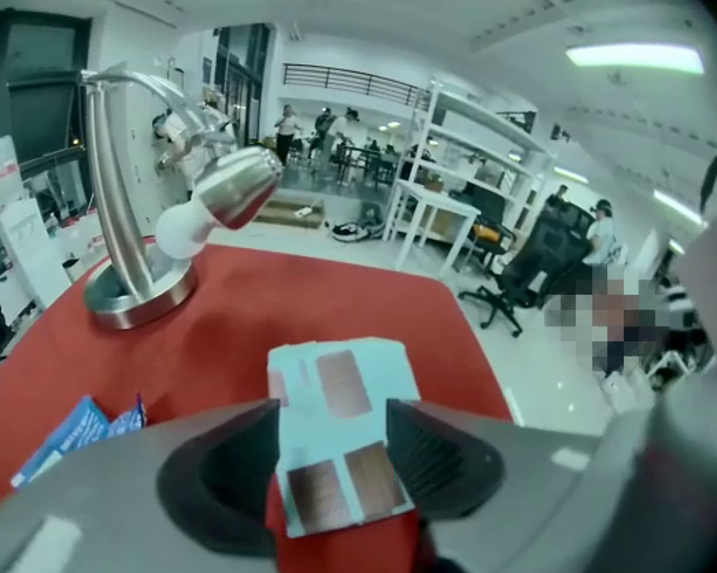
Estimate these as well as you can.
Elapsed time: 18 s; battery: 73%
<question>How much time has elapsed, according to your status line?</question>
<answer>18 s have elapsed.</answer>
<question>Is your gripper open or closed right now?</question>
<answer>My gripper is open.</answer>
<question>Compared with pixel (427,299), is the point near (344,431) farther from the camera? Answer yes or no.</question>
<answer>No</answer>
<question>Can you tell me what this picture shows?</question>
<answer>My gripper is over a red tabletop with a metal desk lamp, a pale blue flat item with brown patches and a small blue packet on it, in a busy indoor workspace.</answer>
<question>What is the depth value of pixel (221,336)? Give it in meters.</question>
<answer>0.17m</answer>
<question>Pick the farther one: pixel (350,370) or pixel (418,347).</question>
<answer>Pixel (418,347)</answer>
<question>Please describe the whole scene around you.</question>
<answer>In front of me is a red table holding a silver lamp with a round white bulb, a pale blue flat item with brown patches, and a blue packet. Beyond it is a large, bright room with white shelving, a small white table and black office chairs. Several people are in the background, and there is a railing along an upper level.</answer>
